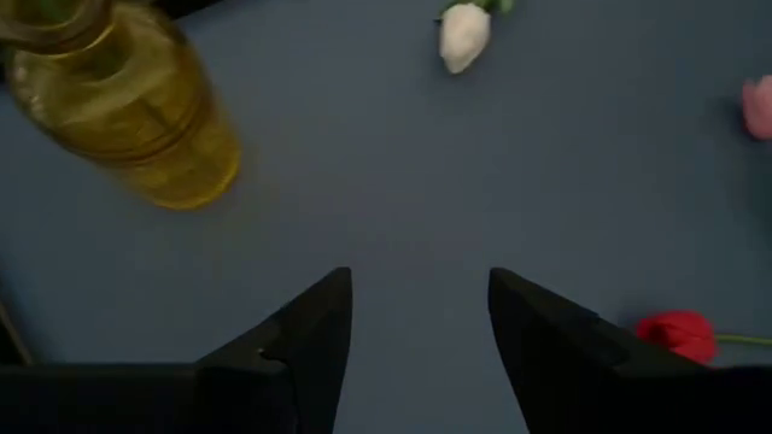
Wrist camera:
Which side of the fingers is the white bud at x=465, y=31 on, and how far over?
right by 3.8 cm
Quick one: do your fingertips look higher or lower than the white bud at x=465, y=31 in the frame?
lower
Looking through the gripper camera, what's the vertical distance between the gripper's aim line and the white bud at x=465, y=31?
up by 8.4 cm
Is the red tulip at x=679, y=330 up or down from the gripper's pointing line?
down
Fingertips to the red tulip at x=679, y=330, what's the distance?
19.5 cm
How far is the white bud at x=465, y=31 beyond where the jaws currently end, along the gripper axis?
17.7 cm
